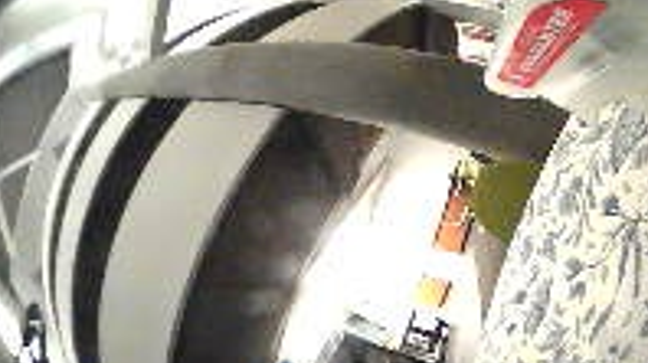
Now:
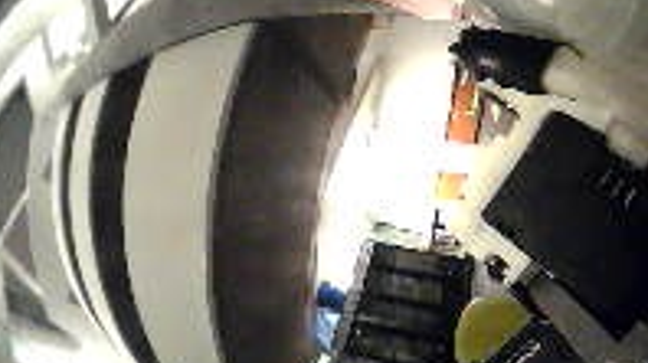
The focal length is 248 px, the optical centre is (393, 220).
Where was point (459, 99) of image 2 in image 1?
[451, 210]
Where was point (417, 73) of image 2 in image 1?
[418, 178]
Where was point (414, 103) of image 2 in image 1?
[409, 207]
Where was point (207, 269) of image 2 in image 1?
[179, 312]
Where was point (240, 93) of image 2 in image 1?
[255, 167]
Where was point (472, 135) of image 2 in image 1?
[459, 244]
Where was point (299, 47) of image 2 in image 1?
[315, 140]
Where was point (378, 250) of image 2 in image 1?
[347, 341]
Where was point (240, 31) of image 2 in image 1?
[271, 112]
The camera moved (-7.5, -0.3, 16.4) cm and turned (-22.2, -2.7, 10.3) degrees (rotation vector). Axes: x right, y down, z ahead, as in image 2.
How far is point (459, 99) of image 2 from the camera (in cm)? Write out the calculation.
Match in image 1: (451, 210)
Lens distortion: too large to triangulate
Depth: about 507.6 cm
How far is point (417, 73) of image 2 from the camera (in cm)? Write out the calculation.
Match in image 1: (418, 178)
Lens distortion: too large to triangulate
Depth: about 513.0 cm
